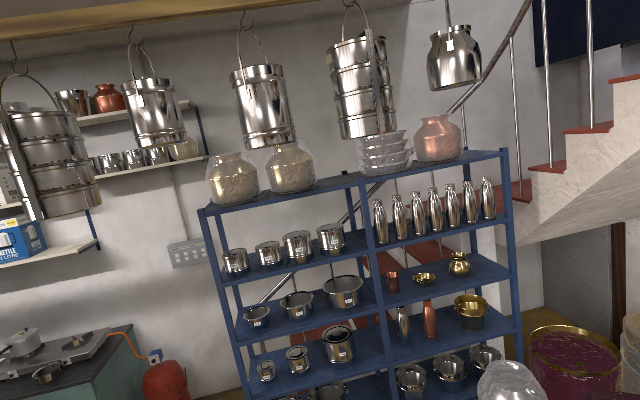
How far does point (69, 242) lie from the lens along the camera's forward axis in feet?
8.687

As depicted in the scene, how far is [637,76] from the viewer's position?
1211mm

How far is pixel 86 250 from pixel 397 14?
10.321 ft

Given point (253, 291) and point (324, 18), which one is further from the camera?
point (253, 291)

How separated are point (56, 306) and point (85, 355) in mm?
678

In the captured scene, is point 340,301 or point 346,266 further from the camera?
point 346,266

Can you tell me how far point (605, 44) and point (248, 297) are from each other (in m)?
3.329

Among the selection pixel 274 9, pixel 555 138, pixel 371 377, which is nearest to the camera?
pixel 371 377

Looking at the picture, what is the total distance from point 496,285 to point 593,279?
1.166 metres

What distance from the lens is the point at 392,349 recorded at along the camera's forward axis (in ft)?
6.242

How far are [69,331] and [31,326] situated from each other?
280 millimetres

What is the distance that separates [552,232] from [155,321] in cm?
304.2

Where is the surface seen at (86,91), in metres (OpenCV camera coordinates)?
(-1.646, -0.765, 2.366)

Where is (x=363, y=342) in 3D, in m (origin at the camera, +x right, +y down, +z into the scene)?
(0.261, 0.854, 2.011)

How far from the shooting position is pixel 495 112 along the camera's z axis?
3005 millimetres

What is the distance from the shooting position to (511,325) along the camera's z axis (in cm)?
191.9

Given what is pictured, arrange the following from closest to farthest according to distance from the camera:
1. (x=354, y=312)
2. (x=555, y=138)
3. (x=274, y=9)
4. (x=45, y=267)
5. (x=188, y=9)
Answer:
(x=188, y=9)
(x=354, y=312)
(x=274, y=9)
(x=45, y=267)
(x=555, y=138)

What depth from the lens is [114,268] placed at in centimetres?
273.1

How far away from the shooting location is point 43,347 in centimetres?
248.9

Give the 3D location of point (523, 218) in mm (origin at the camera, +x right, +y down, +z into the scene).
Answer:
(1178, 107, 1943)

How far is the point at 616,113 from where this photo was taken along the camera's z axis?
1315 millimetres

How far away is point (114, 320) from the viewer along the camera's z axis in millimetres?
2800

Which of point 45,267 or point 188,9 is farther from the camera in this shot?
point 45,267
